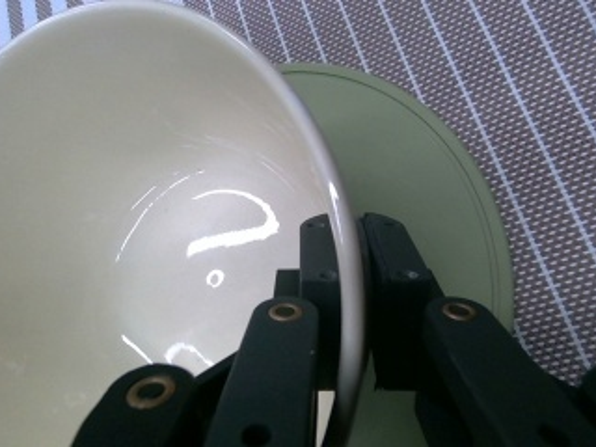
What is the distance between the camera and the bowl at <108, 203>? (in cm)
17.0 cm
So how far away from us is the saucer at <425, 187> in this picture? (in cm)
12.4 cm
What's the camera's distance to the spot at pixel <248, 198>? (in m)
0.151 m
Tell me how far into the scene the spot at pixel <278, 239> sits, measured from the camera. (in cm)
14.4 cm
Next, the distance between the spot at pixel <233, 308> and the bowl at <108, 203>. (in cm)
6.9 cm
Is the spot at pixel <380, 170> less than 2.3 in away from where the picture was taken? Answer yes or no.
No
